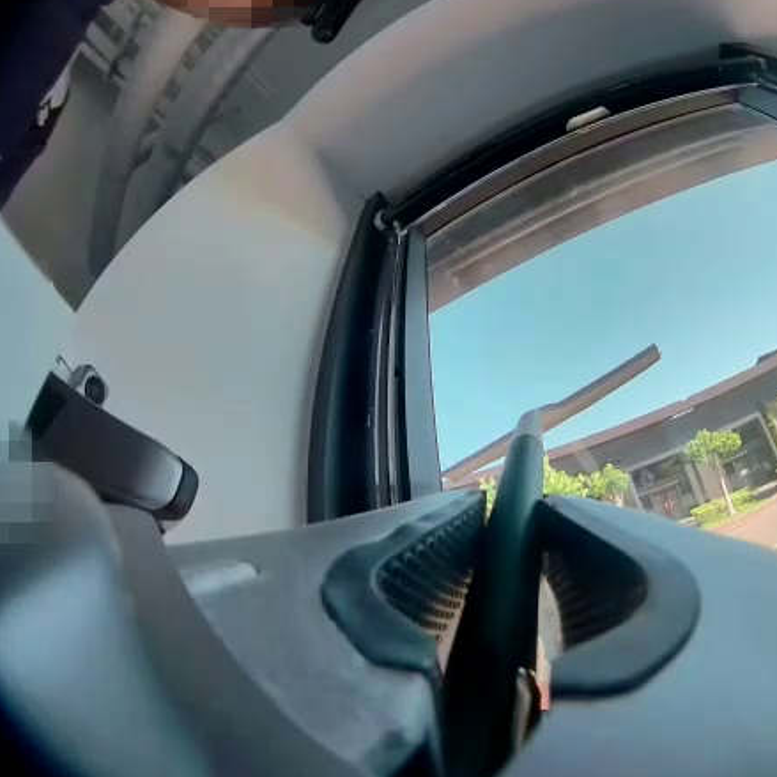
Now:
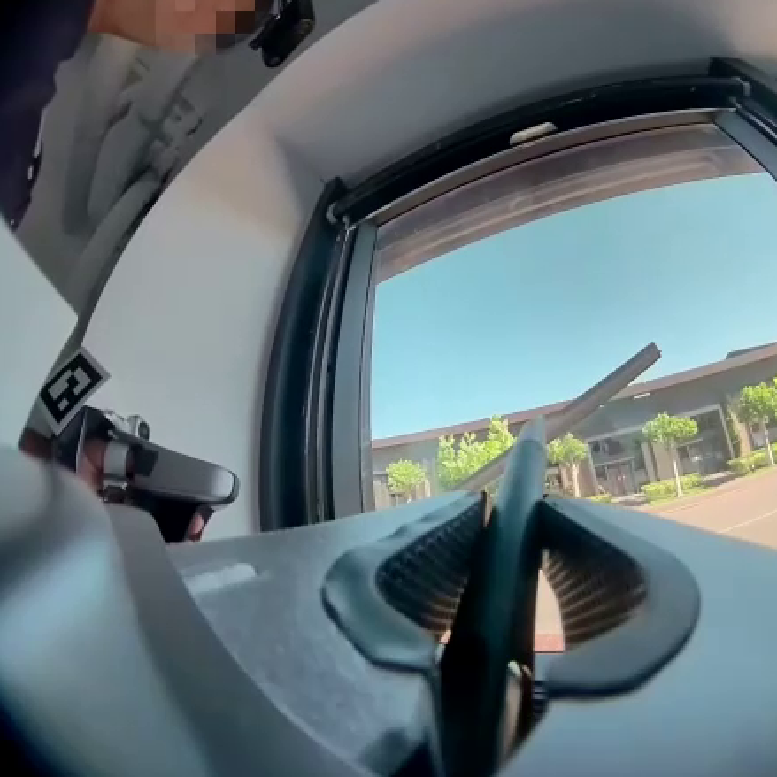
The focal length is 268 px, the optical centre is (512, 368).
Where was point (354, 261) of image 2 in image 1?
[409, 267]
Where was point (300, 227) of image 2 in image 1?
[345, 237]
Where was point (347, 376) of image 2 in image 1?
[417, 383]
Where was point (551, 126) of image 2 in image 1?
[601, 111]
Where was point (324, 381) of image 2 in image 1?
[392, 388]
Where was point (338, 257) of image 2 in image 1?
[394, 259]
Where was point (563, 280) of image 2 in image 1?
[648, 253]
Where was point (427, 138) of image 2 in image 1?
[467, 148]
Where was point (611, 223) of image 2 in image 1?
[676, 197]
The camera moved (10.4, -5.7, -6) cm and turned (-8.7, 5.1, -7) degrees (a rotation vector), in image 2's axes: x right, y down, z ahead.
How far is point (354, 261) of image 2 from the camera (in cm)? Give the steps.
Same point in image 1: (409, 267)
Lens distortion: too large to triangulate
Depth ≈ 43.4 cm
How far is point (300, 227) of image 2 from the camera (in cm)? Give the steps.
Same point in image 1: (345, 237)
Lens distortion: too large to triangulate
Depth ≈ 39.6 cm
